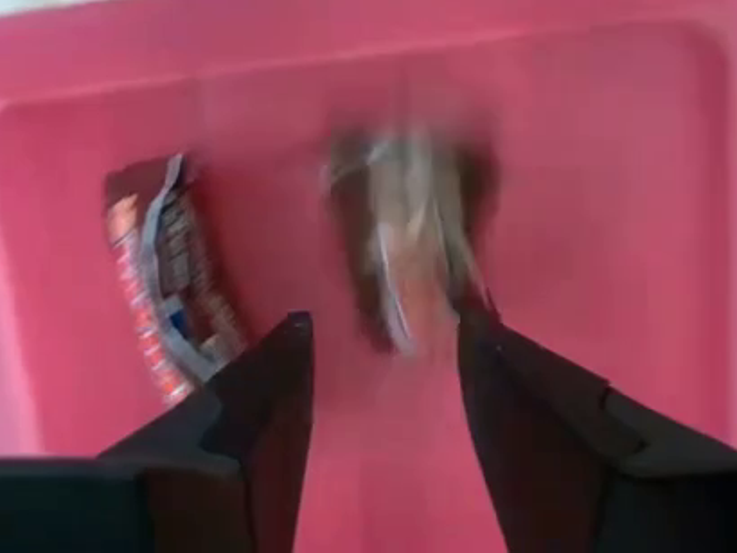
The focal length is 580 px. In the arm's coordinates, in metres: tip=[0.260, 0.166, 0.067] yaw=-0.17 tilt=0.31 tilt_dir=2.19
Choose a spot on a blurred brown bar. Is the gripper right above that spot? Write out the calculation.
Blurred brown bar: pixel (407, 239)
Where the gripper would land: (420, 269)
Error right in the image ~ -0.003 m
Error up in the image ~ 0.009 m
Image right, in the arm's axes = (cos(yaw), sin(yaw)) = (cos(-0.17), sin(-0.17)) = (0.986, -0.169)
Image up, in the arm's axes = (-sin(yaw), cos(yaw)) = (0.169, 0.986)
Move = error right * image right + error up * image up = -0.003 * (0.986, -0.169) + 0.009 * (0.169, 0.986) = (-0.001, 0.009) m
Goal = tip + move = (0.260, 0.166) + (-0.001, 0.009) = (0.259, 0.175) m
Length of the move = sqrt((-0.001)**2 + 0.009**2) = 0.009 m
Lined up (within 0.02 m)? 0.009 < 0.02, so yes
